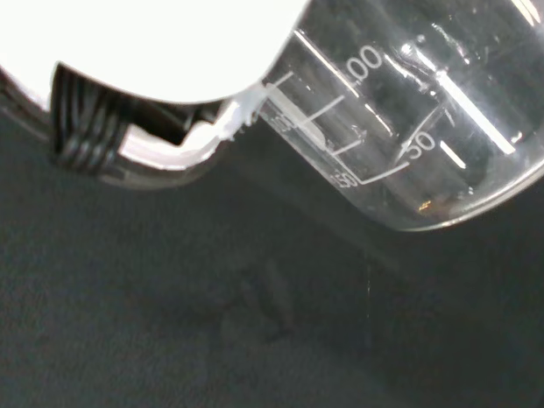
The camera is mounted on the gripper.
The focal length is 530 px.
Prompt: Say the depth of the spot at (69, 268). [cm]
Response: 26.7

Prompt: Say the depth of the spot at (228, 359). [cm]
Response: 29.5

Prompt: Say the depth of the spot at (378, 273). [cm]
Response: 32.0

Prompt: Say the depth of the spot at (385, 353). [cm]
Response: 32.5

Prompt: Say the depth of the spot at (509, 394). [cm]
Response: 35.5

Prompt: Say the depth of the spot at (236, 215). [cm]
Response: 29.1

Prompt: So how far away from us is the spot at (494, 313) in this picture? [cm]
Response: 34.7

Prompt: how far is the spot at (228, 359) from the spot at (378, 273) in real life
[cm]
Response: 10.2

